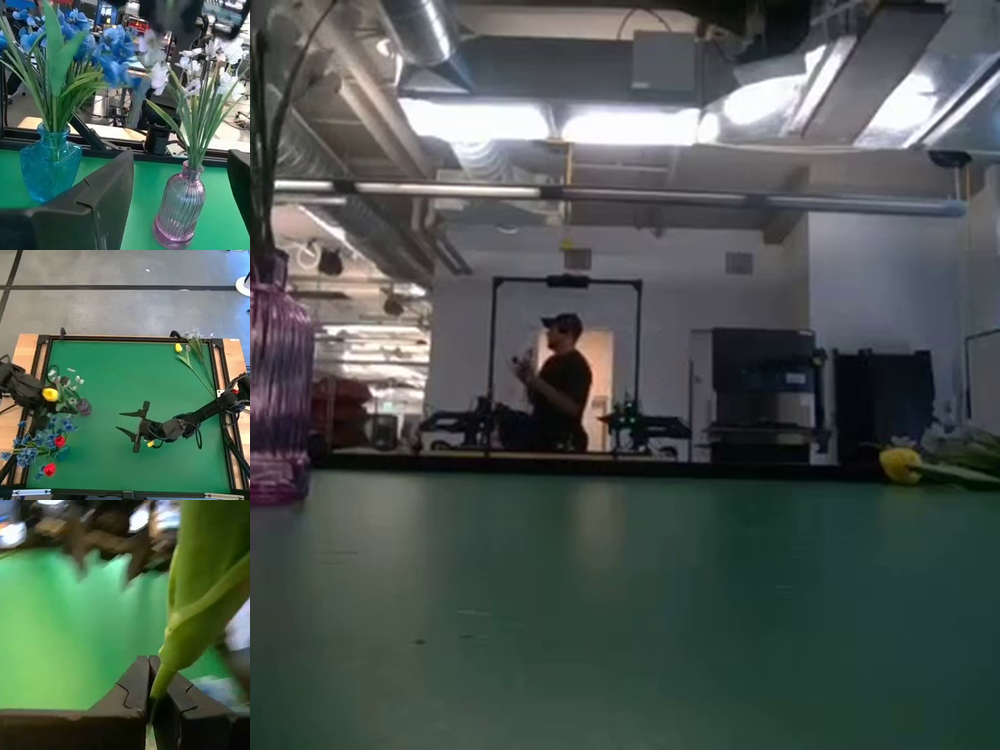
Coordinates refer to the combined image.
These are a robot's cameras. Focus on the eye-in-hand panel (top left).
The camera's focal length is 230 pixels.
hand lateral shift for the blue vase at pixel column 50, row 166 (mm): left by 163
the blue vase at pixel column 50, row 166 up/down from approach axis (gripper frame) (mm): down by 116
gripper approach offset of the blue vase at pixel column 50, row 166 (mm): 185
